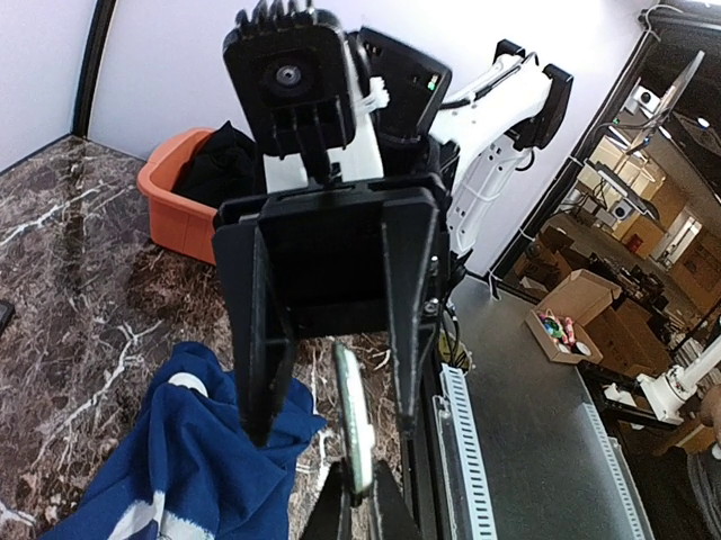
Quick one: how much further out is the spot at (56,389) than the spot at (399,219)? Report lengths in inches. Tell me briefly. -> Around 6.0 in deeper.
Find which of the spot at (152,460) and the spot at (233,208) lies farther from the camera. Tell me briefly. -> The spot at (152,460), I'd say.
The spot at (443,107) or the spot at (85,234), which one's closer? Tell me briefly. -> The spot at (443,107), it seems.
Tell me the distance from the viewpoint to the spot at (319,150). Report lengths in inches. Answer in a sentence. -> Its depth is about 5.0 in.
Measure how far the spot at (233,208) and the spot at (56,389) are from each other. Report lengths in inches. Tell me briefly. -> Just about 11.8 in.
How far from the spot at (152,460) is the spot at (443,107)? Report lengths in inches. Answer in a sentence. -> It's about 14.8 in.
